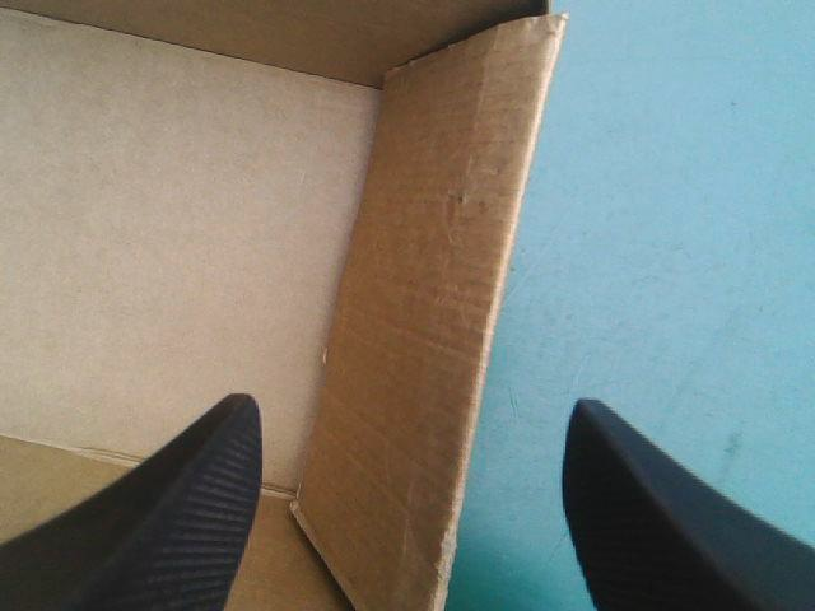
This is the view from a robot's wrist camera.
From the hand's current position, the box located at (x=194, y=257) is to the left.
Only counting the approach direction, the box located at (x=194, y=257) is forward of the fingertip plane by 14.6 centimeters.
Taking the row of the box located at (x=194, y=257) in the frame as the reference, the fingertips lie below it.
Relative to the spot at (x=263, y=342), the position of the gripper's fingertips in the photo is lower.
